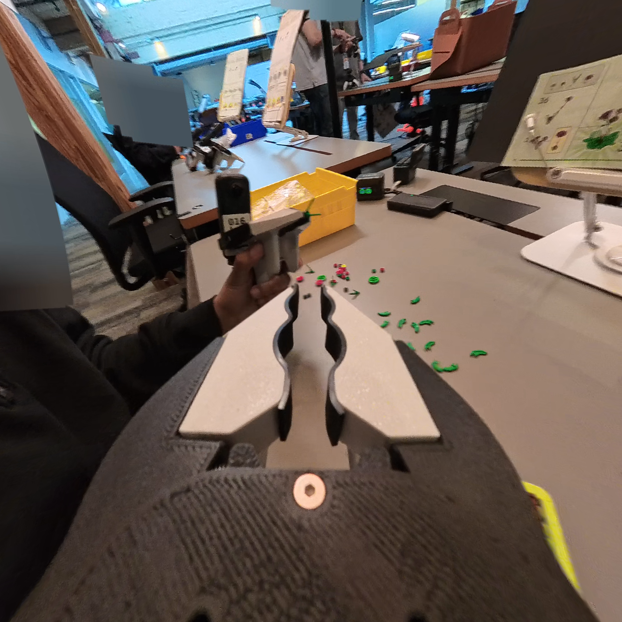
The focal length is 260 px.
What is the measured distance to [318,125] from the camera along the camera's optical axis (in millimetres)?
3111

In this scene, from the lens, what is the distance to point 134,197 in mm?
1365

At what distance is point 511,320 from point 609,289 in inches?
5.29

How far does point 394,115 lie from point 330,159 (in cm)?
297.6

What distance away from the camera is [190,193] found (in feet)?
3.24

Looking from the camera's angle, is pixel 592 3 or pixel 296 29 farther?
pixel 296 29

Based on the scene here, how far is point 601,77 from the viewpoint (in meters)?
0.29

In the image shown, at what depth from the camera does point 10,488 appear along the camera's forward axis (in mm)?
187

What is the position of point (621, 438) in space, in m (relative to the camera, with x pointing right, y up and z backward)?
(0.275, -0.113, -0.231)

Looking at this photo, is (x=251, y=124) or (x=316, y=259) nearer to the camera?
(x=316, y=259)

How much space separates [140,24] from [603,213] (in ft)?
23.59

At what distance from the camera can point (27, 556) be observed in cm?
18.3

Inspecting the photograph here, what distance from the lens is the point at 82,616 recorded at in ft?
0.12

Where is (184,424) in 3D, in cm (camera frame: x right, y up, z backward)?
(-3.2, -2.9, -6.6)

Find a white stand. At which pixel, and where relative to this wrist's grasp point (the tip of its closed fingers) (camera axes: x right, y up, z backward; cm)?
(589, 180), offset (31.7, 13.4, -14.4)

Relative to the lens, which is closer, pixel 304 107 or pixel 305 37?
pixel 305 37

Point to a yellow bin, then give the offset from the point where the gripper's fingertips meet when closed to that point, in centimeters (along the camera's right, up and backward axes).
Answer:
[326, 205], offset (3.4, 22.0, -42.9)

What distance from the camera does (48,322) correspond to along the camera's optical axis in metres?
0.28

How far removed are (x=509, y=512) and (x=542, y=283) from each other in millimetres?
455
